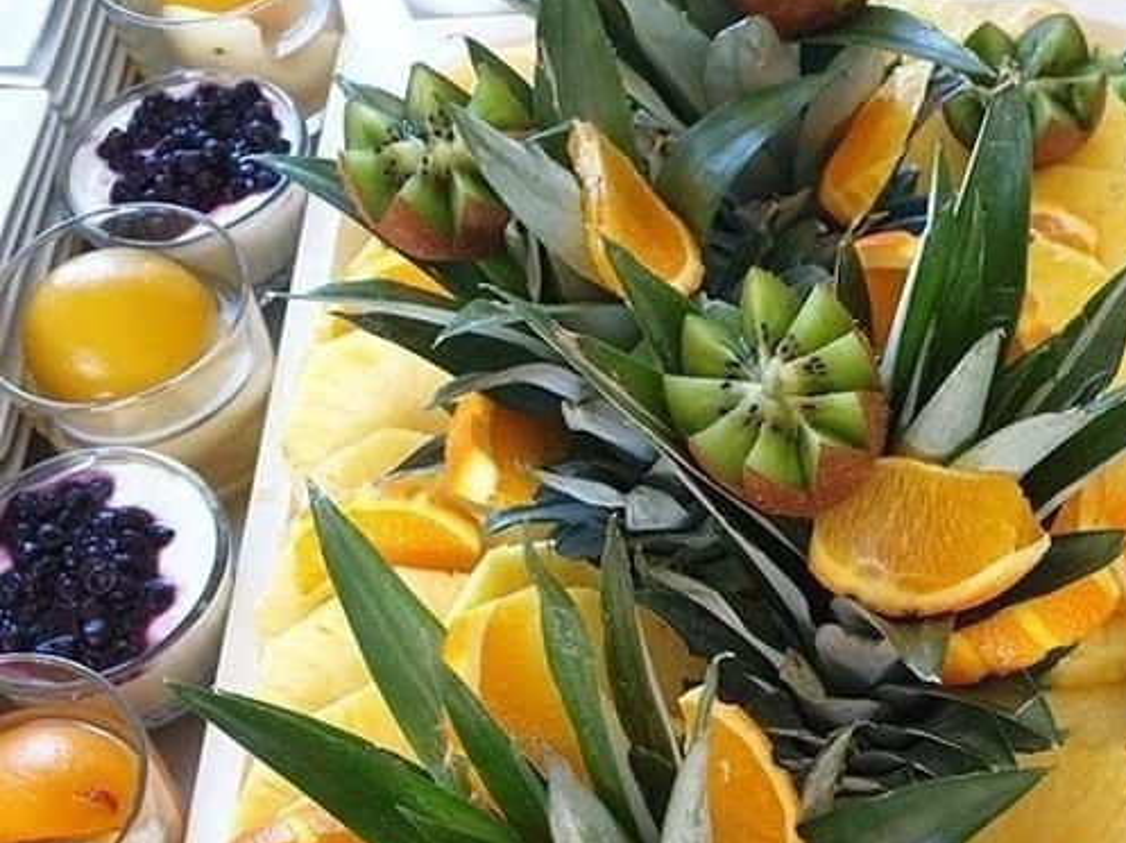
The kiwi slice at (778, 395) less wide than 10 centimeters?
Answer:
Yes.
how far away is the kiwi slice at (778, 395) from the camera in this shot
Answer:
~61 centimeters.
